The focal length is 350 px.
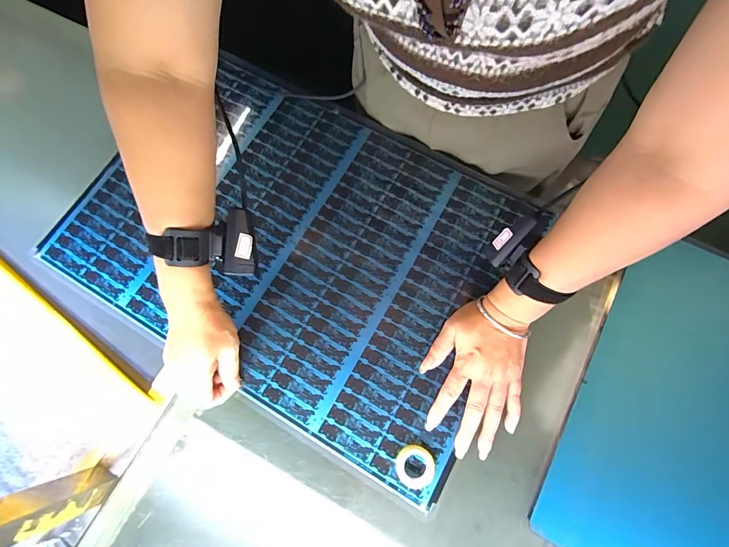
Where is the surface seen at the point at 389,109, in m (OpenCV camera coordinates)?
(0.034, -0.218, 0.468)

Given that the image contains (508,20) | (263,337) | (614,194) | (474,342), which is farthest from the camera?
(263,337)

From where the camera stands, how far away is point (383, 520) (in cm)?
37.8

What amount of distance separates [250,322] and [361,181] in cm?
24.3

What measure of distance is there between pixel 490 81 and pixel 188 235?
1.028ft

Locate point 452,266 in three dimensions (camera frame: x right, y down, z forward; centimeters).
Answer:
(11.5, -0.9, 46.2)

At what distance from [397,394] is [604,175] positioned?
0.298 metres

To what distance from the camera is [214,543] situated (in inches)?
15.38

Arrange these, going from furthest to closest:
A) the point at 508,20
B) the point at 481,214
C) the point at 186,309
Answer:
the point at 481,214, the point at 186,309, the point at 508,20

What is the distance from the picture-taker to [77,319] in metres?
0.448

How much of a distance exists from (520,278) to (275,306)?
0.940ft

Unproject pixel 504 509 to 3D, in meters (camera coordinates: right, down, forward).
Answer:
(0.151, 0.256, 0.382)

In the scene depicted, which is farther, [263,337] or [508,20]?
[263,337]

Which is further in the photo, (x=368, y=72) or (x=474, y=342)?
(x=368, y=72)

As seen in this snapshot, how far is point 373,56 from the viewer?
0.425 m

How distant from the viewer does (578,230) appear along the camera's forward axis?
29.2 centimetres

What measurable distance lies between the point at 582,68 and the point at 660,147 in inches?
5.45

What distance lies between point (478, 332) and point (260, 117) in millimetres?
436

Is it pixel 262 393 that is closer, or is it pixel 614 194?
pixel 614 194

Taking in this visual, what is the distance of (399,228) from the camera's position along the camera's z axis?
1.559 feet

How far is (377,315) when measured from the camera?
440mm

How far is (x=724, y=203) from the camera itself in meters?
0.218

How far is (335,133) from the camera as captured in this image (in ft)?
1.696
